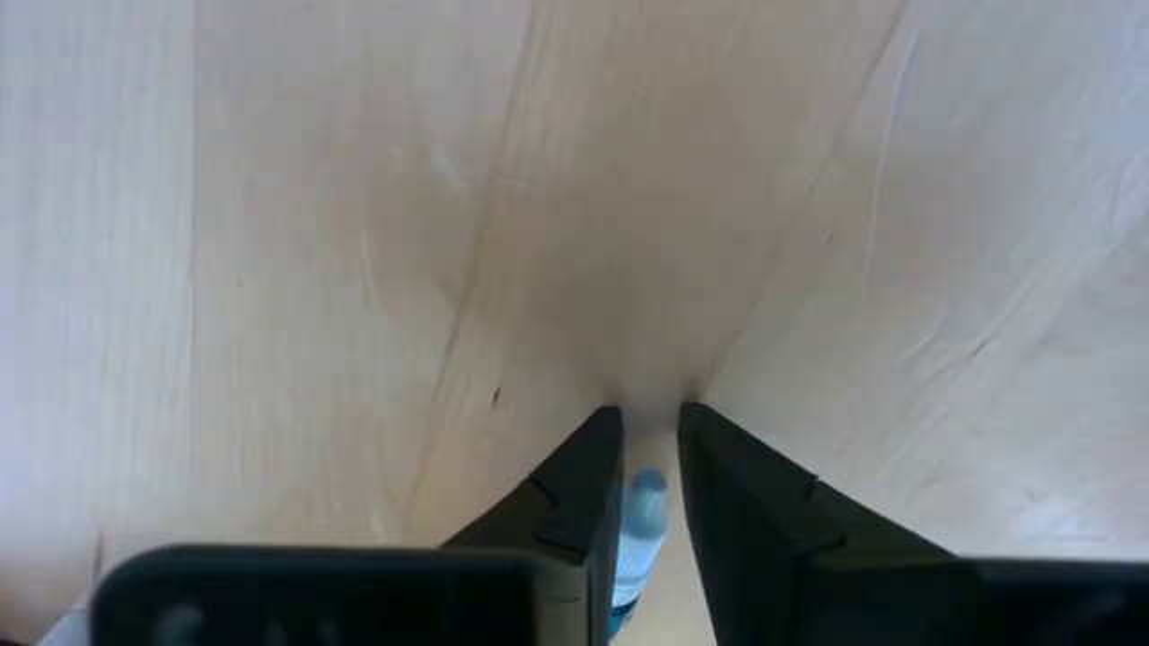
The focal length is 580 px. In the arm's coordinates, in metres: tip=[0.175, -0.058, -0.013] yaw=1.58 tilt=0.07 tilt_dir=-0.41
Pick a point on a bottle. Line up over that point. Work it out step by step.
Bottle: at (643, 496)
Spot straight below the gripper: (633, 426)
Gap right in the picture ≈ 0.003 m
Gap up in the picture ≈ -0.016 m
Picture right, in the arm's axes = (cos(yaw), sin(yaw)) = (cos(1.58), sin(1.58)) = (-0.009, 1.000)
Picture up, in the arm's axes = (-sin(yaw), cos(yaw)) = (-1.000, -0.009)
Move = gap right × picture right + gap up × picture up = 0.003 × (-0.009, 1.000) + (-0.016) × (-1.000, -0.009) = (0.016, 0.003) m
Goal = tip + move = (0.175, -0.058) + (0.016, 0.003) = (0.191, -0.055) m
Length of the move = √(0.016² + 0.003²) = 0.016 m
Lined up before moving (within 0.02 m)? 0.016 < 0.02, so yes
